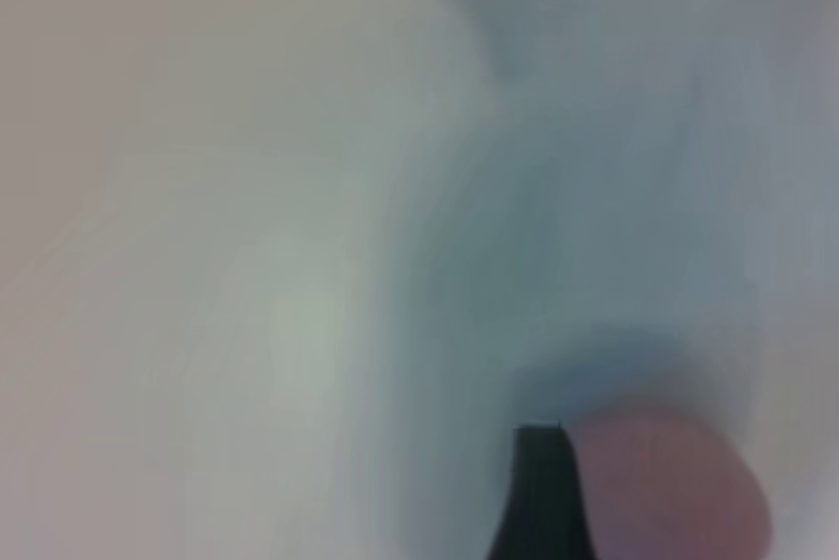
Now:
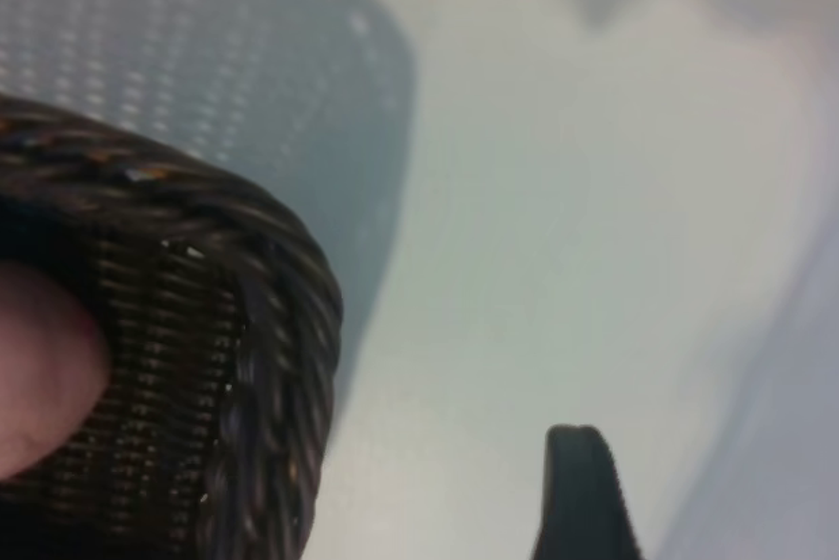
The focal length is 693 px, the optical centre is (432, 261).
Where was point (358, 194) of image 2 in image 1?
out of view
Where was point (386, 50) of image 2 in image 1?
out of view
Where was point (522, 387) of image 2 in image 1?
out of view
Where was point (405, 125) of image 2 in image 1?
out of view
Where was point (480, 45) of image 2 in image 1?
out of view
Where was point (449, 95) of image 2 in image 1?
out of view
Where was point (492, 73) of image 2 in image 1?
out of view
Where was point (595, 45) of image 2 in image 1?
out of view
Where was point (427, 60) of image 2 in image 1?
out of view
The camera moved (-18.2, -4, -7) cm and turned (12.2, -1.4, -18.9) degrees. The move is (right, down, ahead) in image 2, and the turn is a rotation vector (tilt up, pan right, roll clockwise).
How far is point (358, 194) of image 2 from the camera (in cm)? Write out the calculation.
Match in image 1: out of view, so can't triangulate
Depth ~ 21.2 cm
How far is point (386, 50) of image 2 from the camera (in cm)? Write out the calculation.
Match in image 1: out of view, so can't triangulate
Depth ~ 20.3 cm
